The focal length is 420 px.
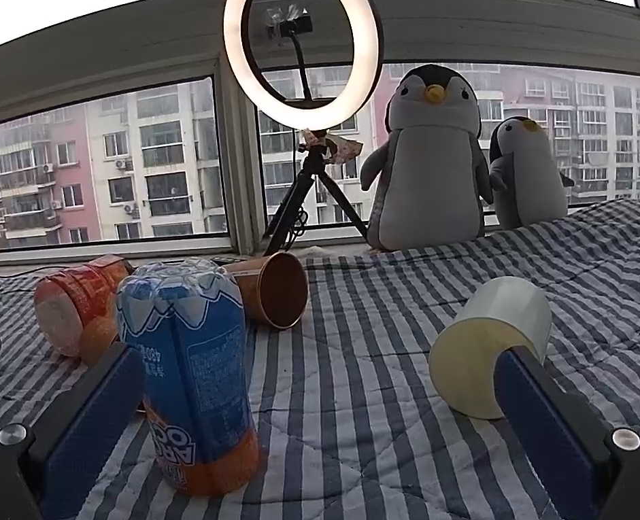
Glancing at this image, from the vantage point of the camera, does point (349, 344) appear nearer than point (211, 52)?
Yes

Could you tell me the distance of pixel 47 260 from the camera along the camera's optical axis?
69.7 centimetres

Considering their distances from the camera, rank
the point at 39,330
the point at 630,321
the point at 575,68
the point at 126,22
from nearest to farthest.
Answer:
the point at 630,321 < the point at 39,330 < the point at 126,22 < the point at 575,68

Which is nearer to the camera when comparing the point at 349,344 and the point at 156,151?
the point at 349,344

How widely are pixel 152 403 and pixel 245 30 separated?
527 mm

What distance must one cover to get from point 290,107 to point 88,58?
0.383 metres

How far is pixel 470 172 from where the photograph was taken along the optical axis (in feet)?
1.906

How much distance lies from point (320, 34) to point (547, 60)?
0.417 m

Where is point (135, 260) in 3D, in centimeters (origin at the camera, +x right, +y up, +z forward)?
(-31.8, -0.6, 67.6)

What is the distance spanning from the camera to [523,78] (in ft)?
2.156

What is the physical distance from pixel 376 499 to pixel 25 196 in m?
0.859

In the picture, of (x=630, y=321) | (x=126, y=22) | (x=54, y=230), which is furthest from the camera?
(x=54, y=230)

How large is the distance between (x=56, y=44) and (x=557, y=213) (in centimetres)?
90.1

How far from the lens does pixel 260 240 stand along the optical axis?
0.699 meters

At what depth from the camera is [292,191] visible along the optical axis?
0.614 metres

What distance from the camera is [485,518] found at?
0.546ft

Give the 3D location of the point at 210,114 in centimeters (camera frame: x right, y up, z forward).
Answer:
(-18.9, 24.7, 67.1)

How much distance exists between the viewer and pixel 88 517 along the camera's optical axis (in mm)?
173

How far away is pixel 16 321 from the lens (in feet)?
1.385

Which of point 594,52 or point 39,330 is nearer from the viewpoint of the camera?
point 39,330

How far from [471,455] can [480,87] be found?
0.648 m

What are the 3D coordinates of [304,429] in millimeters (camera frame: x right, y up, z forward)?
(-10, -109, 255)

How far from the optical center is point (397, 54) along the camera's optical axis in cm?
59.5
